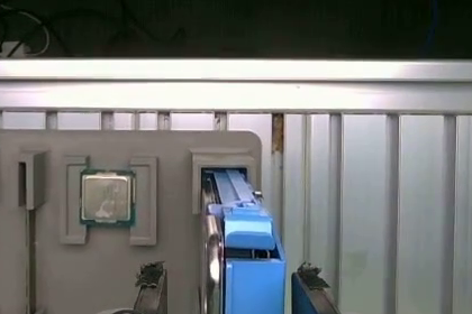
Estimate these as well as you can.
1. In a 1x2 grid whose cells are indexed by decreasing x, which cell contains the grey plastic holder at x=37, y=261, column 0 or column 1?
column 1
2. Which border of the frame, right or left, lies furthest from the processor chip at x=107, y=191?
right
